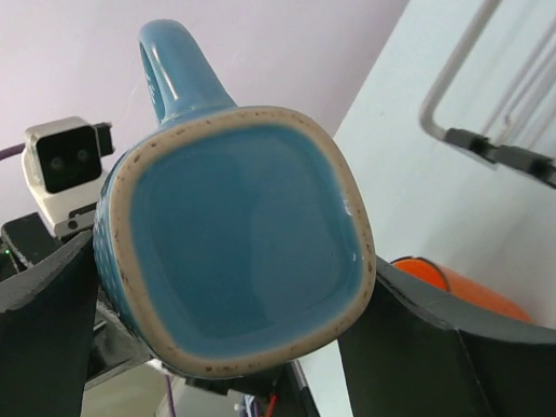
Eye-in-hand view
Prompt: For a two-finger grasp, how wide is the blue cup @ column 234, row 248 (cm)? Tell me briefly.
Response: The true width of the blue cup @ column 234, row 248 is 5.5 centimetres.

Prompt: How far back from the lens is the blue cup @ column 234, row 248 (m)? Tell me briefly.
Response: From the viewpoint of this photo, the blue cup @ column 234, row 248 is 0.081 metres away.

